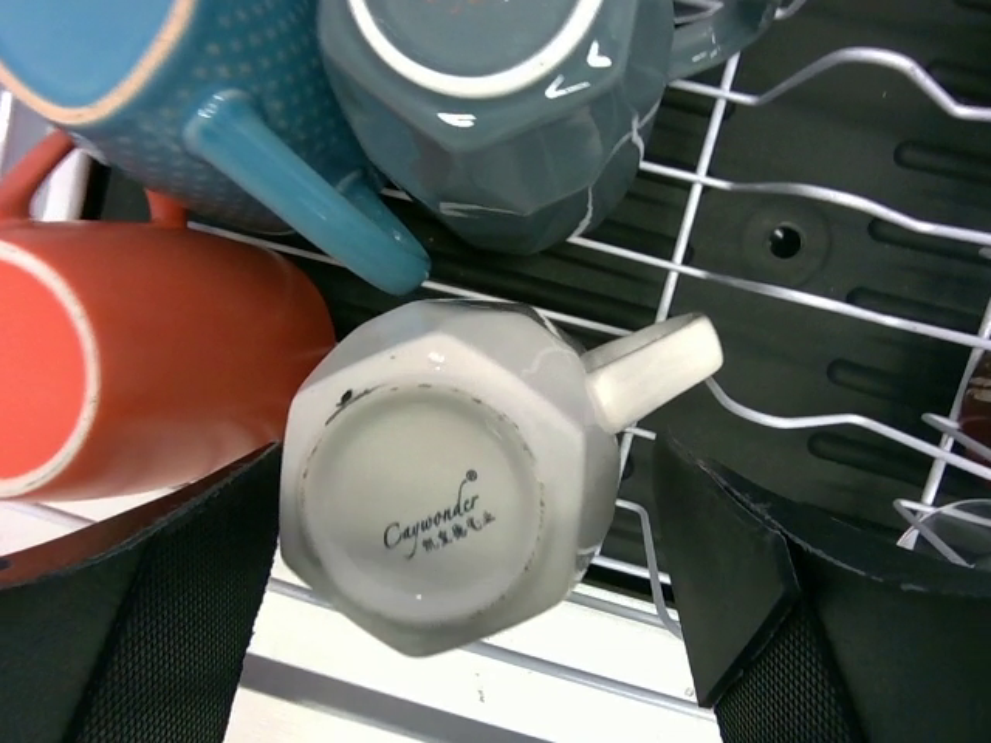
Is it wrong to say that the light blue mug located at 109,62 sits left of the grey-blue faceted mug located at 496,109 from the camera's point of view?
no

Scanning the photo from top to bottom, which of the light blue mug located at 109,62 or the orange mug located at 141,372 would you reach first?
the light blue mug

Suppose a straight sweep across the picture passes the orange mug located at 141,372 and then the upturned cream ceramic mug located at 442,520. Does it end on the right or left side?
right

To tow the grey-blue faceted mug located at 496,109 over to the light blue mug located at 109,62, which way should the robot drag it, left or right?
left

